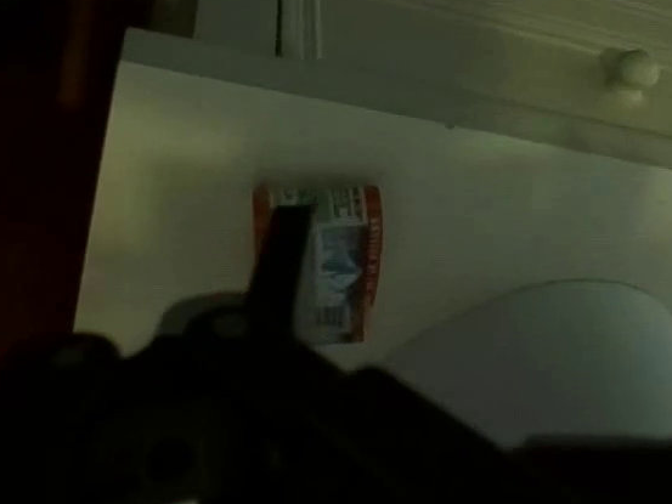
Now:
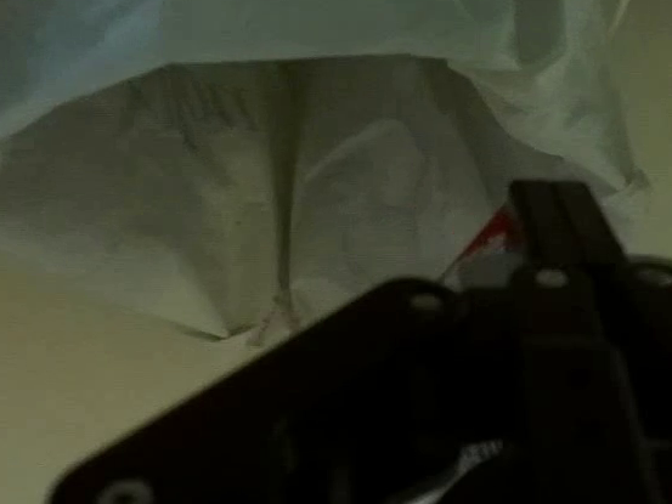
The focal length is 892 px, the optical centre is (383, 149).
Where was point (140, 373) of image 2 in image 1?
out of view
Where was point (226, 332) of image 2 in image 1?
out of view
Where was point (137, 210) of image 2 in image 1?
out of view
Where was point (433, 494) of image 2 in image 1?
on the gripper
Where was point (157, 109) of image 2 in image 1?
out of view
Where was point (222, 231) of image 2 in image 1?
out of view
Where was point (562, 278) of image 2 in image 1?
on the gripper
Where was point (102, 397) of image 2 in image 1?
out of view
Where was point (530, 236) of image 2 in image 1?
on the gripper
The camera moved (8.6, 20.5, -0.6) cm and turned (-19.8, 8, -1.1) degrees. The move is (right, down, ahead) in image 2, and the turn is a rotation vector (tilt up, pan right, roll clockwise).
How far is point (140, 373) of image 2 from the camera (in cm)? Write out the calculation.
In image 1: out of view, so can't triangulate
Estimated depth ≈ 43.2 cm
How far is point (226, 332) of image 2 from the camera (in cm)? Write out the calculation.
In image 1: out of view, so can't triangulate
Estimated depth ≈ 43.2 cm
